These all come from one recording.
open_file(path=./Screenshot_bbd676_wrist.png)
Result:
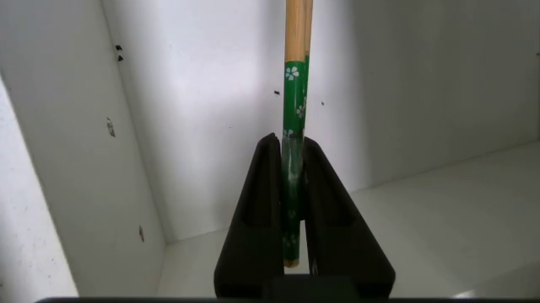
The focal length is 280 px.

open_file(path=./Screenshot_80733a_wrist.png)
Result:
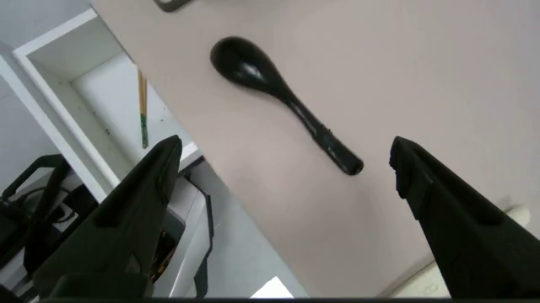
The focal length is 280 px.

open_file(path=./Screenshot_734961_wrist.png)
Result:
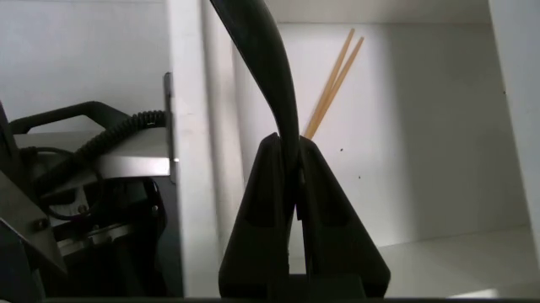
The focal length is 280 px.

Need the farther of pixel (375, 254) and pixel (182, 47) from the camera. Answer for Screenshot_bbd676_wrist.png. pixel (182, 47)
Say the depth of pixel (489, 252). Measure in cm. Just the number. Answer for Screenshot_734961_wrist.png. 25
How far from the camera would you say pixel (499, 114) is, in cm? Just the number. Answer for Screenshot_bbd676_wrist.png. 24
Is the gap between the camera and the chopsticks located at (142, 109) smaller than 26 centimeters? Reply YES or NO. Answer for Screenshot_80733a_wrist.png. NO
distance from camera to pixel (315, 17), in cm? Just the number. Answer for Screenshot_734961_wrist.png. 31
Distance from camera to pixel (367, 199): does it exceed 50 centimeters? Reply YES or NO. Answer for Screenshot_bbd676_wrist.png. NO
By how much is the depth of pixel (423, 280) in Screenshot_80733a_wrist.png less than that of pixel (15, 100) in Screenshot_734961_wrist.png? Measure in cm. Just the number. 39
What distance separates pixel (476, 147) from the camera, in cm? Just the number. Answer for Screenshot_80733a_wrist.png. 25
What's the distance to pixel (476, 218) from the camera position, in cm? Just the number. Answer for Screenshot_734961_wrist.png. 31
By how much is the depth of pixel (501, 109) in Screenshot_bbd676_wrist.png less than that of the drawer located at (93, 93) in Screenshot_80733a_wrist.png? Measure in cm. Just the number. 36
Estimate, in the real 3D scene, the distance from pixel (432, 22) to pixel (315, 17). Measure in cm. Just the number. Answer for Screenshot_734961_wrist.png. 14
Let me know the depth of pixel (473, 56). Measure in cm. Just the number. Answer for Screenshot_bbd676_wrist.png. 23
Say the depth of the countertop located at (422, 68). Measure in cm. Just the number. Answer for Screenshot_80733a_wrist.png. 24
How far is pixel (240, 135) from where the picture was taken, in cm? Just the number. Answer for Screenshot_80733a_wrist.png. 21
